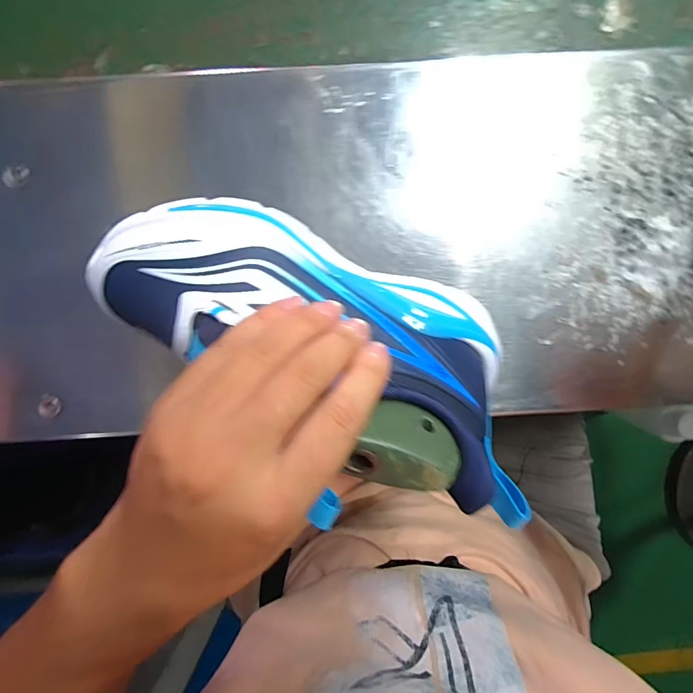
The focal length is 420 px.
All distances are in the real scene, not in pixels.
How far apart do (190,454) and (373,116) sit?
236 mm

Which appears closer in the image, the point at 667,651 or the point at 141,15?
the point at 141,15

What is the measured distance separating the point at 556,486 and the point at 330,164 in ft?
1.329

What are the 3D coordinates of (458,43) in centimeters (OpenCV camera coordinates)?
(7.9, -21.2, 28.5)

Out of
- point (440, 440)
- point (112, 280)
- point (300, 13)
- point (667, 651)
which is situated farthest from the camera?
point (667, 651)

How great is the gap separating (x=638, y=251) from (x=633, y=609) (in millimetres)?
1184

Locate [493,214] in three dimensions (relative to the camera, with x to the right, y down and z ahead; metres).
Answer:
(0.101, -0.091, 0.279)

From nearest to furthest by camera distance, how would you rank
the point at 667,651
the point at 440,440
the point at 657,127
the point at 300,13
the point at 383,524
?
the point at 440,440, the point at 657,127, the point at 300,13, the point at 383,524, the point at 667,651

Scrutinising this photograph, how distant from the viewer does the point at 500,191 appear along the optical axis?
10.94 inches

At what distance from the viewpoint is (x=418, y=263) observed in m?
0.282

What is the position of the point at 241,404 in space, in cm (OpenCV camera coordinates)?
(-3.7, 2.1, 15.3)

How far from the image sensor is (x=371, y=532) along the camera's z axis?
358mm

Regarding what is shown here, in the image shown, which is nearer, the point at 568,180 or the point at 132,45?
the point at 568,180

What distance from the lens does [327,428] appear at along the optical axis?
15.3 centimetres

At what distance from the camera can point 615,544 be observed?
3.432 ft

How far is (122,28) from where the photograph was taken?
297 millimetres

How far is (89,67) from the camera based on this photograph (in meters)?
0.304

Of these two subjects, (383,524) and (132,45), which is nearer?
(132,45)

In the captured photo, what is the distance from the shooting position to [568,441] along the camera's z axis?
0.454 meters

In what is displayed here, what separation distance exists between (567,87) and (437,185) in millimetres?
106

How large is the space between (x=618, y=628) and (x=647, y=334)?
1.168 metres

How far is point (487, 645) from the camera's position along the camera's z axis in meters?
0.237

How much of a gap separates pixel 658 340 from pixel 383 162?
0.222 m
